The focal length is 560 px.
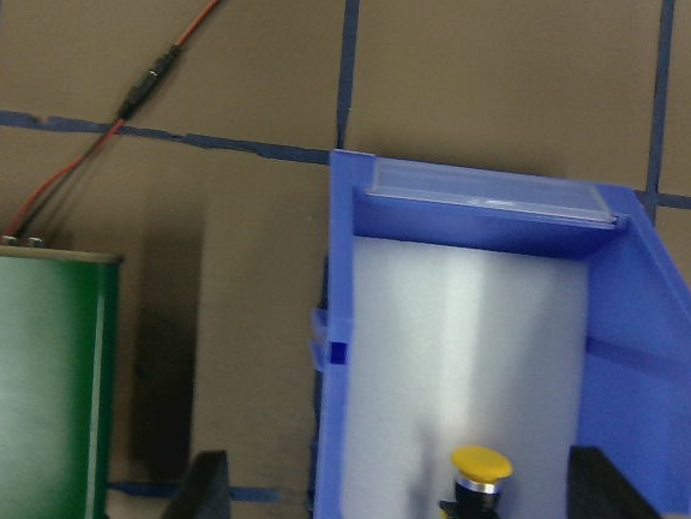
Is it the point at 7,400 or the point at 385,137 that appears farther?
the point at 385,137

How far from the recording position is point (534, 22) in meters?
0.409

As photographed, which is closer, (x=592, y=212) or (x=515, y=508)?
(x=592, y=212)

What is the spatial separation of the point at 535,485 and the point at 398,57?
314mm

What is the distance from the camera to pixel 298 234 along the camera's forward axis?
0.393 m

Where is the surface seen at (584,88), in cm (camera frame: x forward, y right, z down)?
(41.4, 17.9, -12.8)

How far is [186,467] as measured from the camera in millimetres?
386

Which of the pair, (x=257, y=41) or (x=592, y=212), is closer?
(x=592, y=212)

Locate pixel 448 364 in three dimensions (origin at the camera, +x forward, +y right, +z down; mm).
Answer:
(372, 69, 70)

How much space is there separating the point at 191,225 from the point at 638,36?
36.0cm

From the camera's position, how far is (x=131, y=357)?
1.255ft

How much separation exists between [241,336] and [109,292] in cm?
10.1

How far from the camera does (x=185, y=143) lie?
0.385m

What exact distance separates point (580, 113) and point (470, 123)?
8.5 cm

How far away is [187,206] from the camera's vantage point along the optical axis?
0.385 metres

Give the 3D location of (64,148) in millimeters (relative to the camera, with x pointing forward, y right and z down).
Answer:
(376, -188, -74)

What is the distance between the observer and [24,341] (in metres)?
0.309

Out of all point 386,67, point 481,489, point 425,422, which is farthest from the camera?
point 386,67

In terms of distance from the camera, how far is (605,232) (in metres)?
0.350

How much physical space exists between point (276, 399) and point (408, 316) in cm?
11.1

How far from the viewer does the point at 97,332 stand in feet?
1.034

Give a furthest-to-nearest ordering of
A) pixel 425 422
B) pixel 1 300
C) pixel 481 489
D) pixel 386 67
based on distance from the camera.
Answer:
1. pixel 386 67
2. pixel 425 422
3. pixel 481 489
4. pixel 1 300

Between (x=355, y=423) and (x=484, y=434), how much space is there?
0.288ft
